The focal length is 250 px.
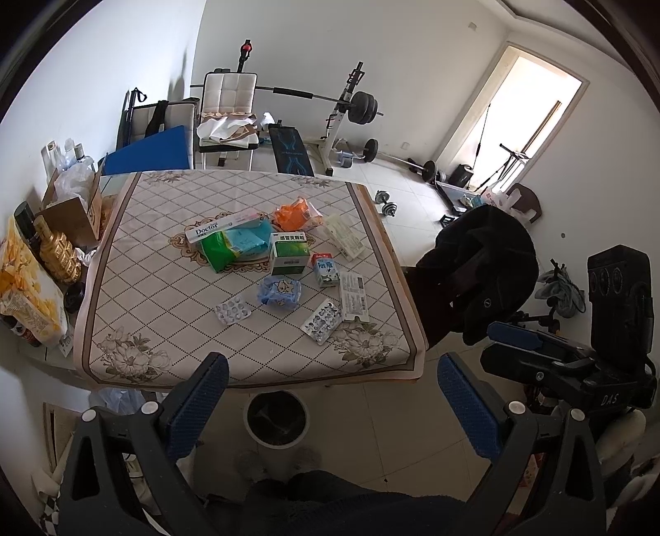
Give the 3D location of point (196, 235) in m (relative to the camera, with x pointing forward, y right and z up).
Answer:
(0.562, -0.338, 0.112)

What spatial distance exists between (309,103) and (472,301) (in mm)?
2383

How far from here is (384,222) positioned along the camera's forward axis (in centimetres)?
213.3

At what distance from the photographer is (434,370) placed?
1.465 metres

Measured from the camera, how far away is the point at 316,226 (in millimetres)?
759

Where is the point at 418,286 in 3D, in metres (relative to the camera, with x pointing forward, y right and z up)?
(1.263, 0.452, -0.032)

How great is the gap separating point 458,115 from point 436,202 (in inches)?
49.11

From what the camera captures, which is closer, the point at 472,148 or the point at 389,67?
the point at 389,67

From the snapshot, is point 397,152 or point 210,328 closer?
point 210,328

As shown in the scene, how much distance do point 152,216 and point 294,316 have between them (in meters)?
0.512

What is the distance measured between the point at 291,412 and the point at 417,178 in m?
3.010

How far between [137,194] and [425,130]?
311.1 centimetres

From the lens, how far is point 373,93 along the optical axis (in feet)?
6.986

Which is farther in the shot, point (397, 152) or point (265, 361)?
point (397, 152)

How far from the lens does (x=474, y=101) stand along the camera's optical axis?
2126 mm

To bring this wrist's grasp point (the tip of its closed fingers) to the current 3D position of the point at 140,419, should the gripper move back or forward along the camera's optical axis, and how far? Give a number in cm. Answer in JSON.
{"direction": "back", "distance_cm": 6.6}

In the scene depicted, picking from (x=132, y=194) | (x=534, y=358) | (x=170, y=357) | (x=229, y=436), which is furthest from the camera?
(x=229, y=436)

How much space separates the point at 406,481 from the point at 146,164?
205.0cm

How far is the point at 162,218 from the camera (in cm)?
59.3

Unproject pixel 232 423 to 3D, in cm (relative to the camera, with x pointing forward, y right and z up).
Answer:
(97.4, -46.6, -66.9)

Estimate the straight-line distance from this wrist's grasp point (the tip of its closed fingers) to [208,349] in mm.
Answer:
436

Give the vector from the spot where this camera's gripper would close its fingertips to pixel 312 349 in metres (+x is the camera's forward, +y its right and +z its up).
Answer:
(0.412, -0.044, -0.119)

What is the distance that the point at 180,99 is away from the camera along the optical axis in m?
1.498

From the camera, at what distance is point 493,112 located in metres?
2.283

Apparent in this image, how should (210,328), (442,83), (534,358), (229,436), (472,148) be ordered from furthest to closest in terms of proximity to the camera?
(472,148) > (442,83) > (229,436) > (210,328) > (534,358)

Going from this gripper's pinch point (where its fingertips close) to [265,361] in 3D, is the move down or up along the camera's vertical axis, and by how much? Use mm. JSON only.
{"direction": "down", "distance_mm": 134}

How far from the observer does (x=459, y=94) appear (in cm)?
212.1
